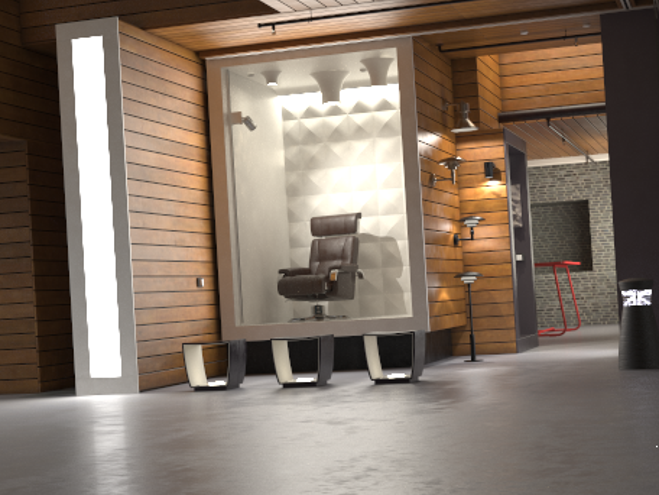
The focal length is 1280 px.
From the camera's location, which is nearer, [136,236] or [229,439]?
[229,439]

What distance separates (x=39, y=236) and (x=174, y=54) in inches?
80.1

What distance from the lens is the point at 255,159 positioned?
12902 mm

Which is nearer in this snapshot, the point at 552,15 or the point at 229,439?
the point at 229,439

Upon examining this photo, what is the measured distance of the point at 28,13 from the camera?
1139cm

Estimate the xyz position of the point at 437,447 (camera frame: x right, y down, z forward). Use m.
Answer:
(0.47, 0.88, 5.57)

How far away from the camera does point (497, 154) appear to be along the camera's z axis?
13.1 metres

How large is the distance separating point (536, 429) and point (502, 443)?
53 cm

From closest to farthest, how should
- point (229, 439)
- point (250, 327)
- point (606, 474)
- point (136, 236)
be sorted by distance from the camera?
point (606, 474)
point (229, 439)
point (136, 236)
point (250, 327)

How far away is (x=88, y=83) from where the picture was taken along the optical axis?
10.7m

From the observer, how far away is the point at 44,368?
11370mm

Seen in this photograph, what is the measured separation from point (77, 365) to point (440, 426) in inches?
195

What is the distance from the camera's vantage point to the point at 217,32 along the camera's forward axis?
11.3 metres

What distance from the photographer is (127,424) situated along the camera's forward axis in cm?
765

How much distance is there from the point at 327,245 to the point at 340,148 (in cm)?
113

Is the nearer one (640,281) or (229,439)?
(229,439)

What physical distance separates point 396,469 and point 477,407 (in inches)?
97.5

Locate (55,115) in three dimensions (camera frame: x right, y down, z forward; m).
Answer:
(-2.52, -1.22, 11.92)

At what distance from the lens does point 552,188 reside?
20.7m

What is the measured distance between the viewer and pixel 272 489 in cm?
463

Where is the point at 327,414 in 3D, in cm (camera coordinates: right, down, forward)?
(-1, 98, 750)

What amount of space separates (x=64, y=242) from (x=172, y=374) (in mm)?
1746

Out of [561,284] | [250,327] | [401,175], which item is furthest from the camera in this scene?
[561,284]
